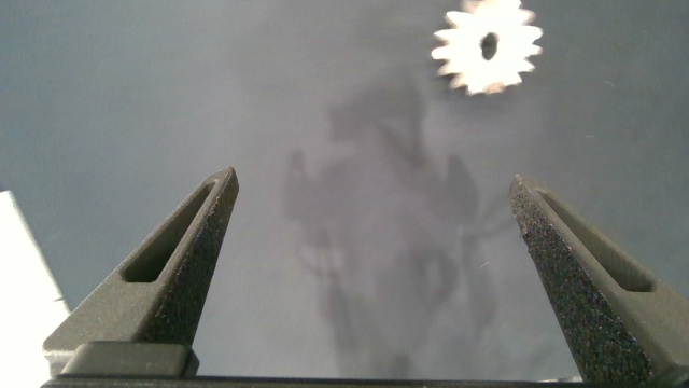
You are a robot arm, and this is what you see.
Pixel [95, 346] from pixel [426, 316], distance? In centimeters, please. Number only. 24.5
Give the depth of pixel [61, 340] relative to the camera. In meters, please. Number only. 0.064
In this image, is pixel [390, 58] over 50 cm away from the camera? No.
